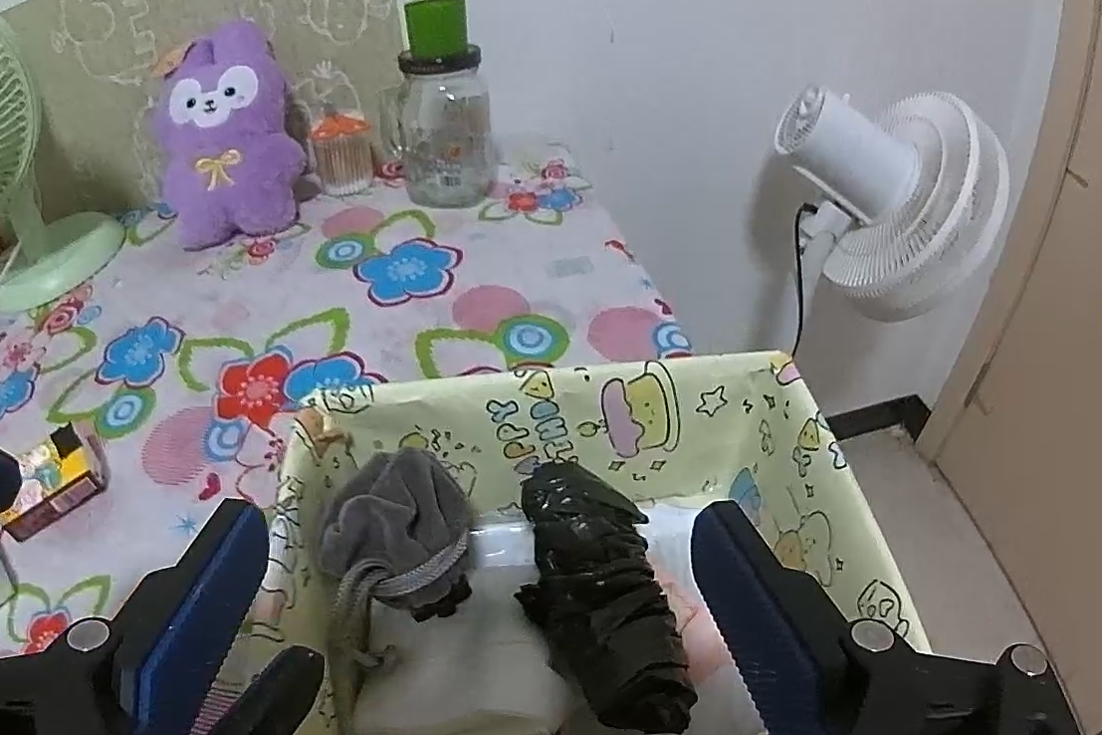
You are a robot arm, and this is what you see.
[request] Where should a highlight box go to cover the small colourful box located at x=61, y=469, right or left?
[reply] Left.
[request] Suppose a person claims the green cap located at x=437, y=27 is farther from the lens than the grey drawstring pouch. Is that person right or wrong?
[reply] Right.
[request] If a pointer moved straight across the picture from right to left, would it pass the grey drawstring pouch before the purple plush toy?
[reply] Yes.
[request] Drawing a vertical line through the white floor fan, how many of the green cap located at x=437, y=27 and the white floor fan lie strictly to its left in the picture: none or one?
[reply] One.
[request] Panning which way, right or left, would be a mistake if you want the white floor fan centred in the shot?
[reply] Left.
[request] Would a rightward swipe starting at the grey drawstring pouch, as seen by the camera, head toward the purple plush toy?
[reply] No.
